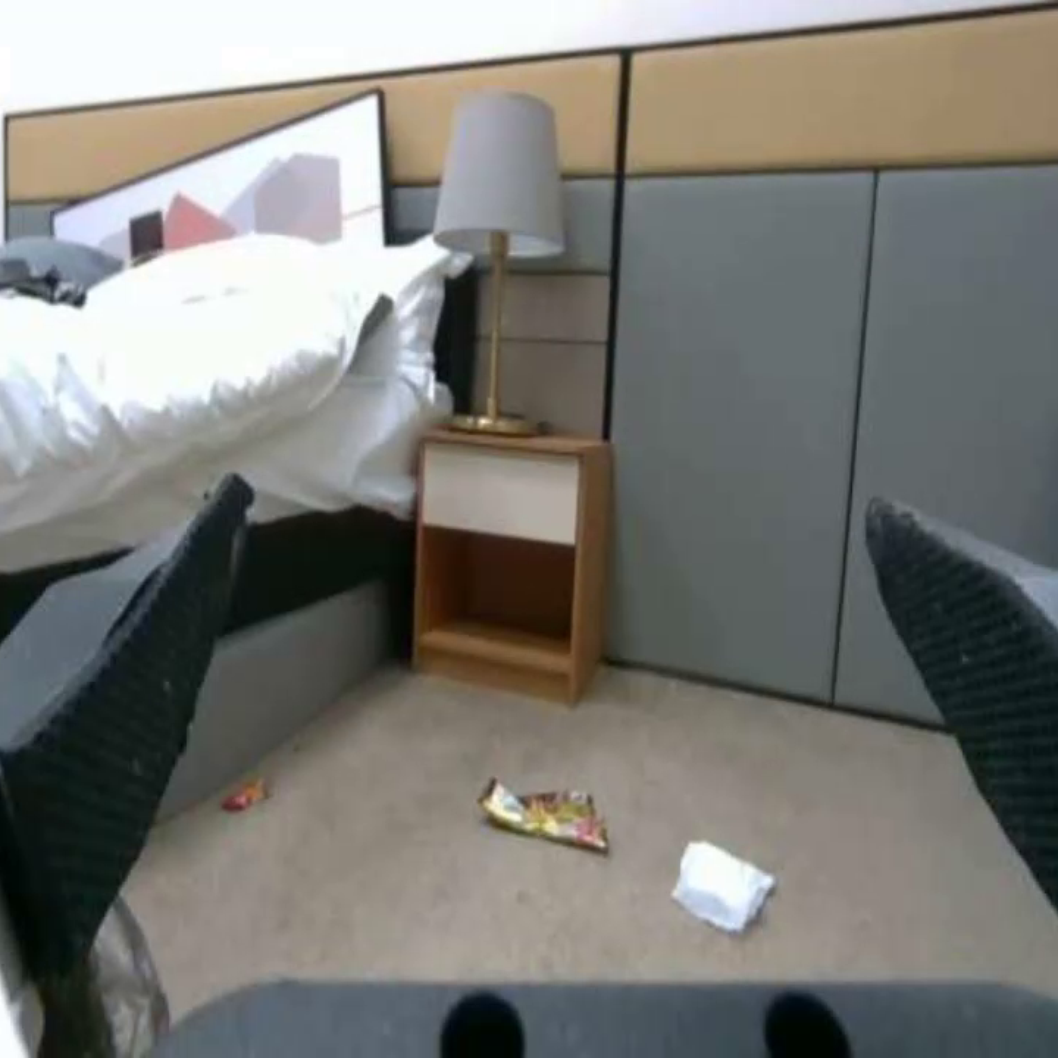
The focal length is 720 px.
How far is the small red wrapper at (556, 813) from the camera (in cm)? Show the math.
True size ≈ 19.2 cm
Edges: (481, 795), (604, 826)
Apparent size = sqrt((604 - 481)^2 + (826 - 795)^2) = 127 px
Distance = focal length * true size / apparent size = 720 * 19.2 / 127 = 108.9 cm
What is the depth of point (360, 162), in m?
1.900
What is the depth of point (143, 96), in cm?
229.6
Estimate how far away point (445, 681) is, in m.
1.648
